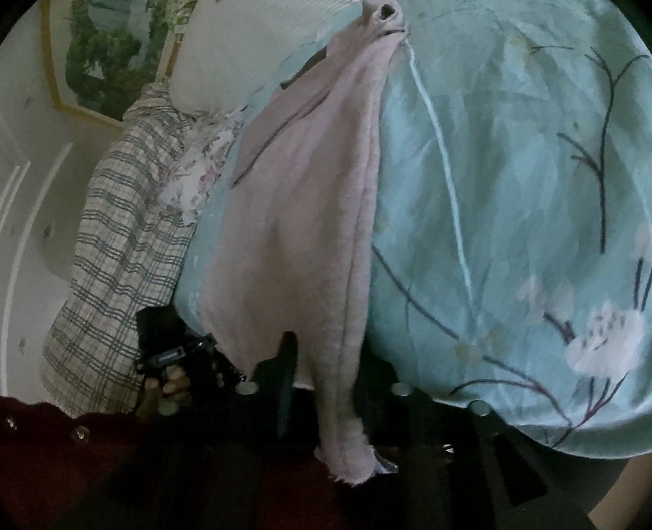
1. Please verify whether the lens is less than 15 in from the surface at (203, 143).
No.
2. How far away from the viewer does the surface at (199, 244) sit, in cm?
Approximately 62.1 cm.
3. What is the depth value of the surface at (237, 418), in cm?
Approximately 7.0 cm.
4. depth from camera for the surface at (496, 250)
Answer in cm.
Approximately 8.6 cm.
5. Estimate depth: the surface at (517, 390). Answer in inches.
Approximately 2.5 in.
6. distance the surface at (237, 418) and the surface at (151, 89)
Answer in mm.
Approximately 1329 mm.
